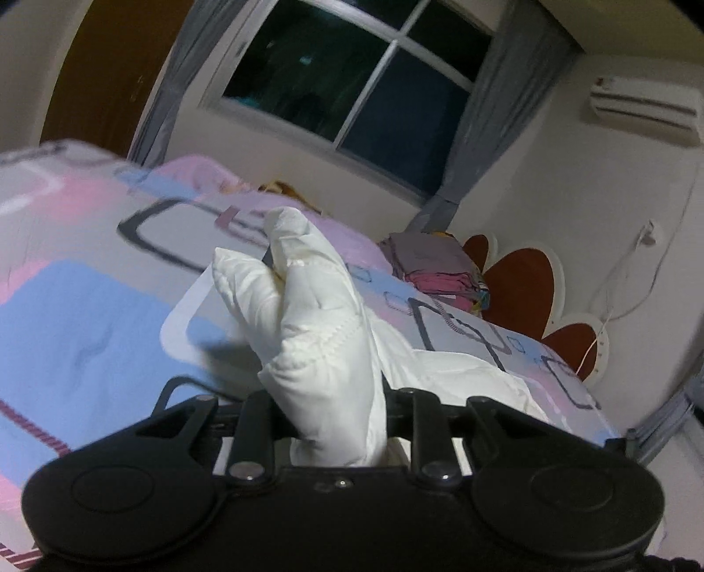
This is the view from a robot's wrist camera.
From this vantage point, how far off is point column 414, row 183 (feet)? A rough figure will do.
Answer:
Its depth is about 7ft.
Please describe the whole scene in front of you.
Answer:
I'm looking across a bed with a blue, pink and grey patterned cover, with white quilted fabric bunched up between my gripper fingers. Folded cloths lie near a reddish-brown headboard with a scalloped white edge. Behind the bed are a dark window with grey curtains, a brown door and a wall-mounted air conditioner.
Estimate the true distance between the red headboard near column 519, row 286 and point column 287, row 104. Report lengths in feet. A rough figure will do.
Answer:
It comes to 5ft.
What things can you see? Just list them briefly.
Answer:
Bed, patterned bedspread, white fabric, folded cloths, window, grey curtains, air conditioner, headboard, door, gripper
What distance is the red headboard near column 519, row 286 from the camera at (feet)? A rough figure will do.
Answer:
5ft from the camera.
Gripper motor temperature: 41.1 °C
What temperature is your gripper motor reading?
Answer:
My gripper motor is reading 41.1 °C.
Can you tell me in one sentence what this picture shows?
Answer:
My black gripper is holding a piece of white, puffy fabric over a bed with a patterned cover in a bedroom.
